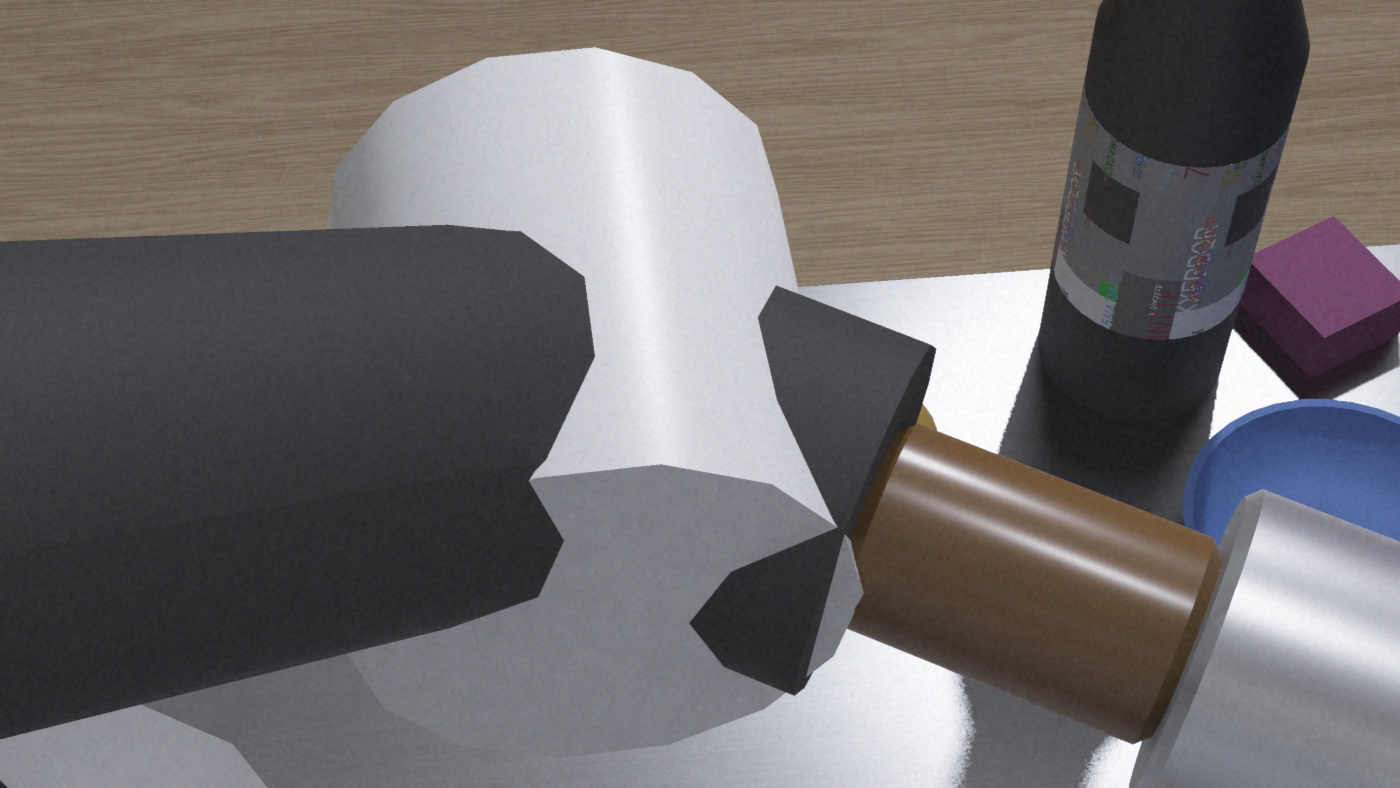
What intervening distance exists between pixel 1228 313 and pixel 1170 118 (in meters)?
0.10

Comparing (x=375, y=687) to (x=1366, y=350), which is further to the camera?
(x=1366, y=350)

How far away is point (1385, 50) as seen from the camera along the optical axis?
1.91 meters

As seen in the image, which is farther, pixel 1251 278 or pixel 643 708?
pixel 1251 278

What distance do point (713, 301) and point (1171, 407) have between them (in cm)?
29.9

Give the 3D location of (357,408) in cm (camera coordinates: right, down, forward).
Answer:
(-6.1, 0.3, 42.3)

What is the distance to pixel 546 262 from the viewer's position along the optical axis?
491mm

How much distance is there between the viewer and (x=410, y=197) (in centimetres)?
52.1

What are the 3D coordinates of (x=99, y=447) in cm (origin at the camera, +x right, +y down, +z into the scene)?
(-9.4, 0.8, 37.5)

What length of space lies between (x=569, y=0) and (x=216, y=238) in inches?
59.96

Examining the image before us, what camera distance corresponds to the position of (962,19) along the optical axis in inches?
75.89

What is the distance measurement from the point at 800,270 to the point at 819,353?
1258 mm

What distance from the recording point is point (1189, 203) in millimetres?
683

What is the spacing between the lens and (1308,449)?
2.438ft

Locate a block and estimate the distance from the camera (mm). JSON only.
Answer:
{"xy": [1322, 296], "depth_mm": 768}

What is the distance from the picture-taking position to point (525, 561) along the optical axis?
1.553ft

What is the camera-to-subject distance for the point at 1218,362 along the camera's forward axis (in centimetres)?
75.8

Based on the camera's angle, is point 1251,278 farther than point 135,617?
Yes
